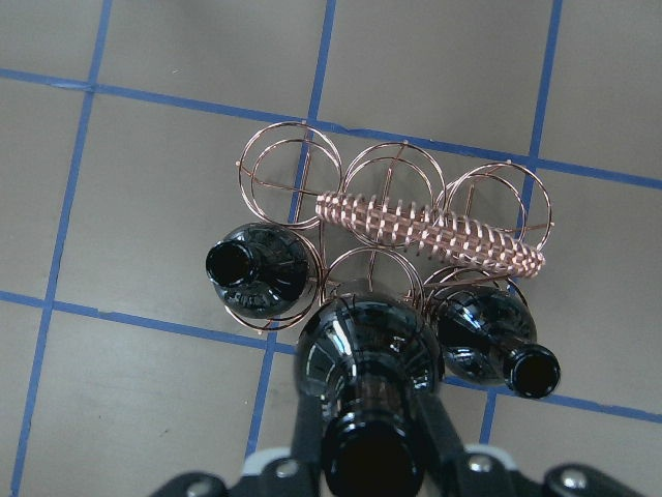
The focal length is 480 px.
Estimate the distance between the camera and point column 486, row 95.
a. 99 cm b. 26 cm c. 13 cm d. 50 cm

d

Give me the depth of point column 557, row 368.
a. 39 cm b. 63 cm c. 25 cm d. 16 cm

c

Point column 453, row 312 vs point column 12, row 57, which is nearer the lens?
a. point column 453, row 312 b. point column 12, row 57

a

Tell me the distance from the camera to point column 46, row 346.
a. 32 cm b. 20 cm c. 51 cm d. 13 cm

c

Give an estimate of the distance between point column 46, row 346 and point column 453, row 312.
a. 357 cm b. 44 cm c. 88 cm d. 177 cm

b

What is the true 3D distance from point column 486, row 95 to point column 12, row 57?
a. 19 cm b. 85 cm c. 52 cm d. 31 cm

c

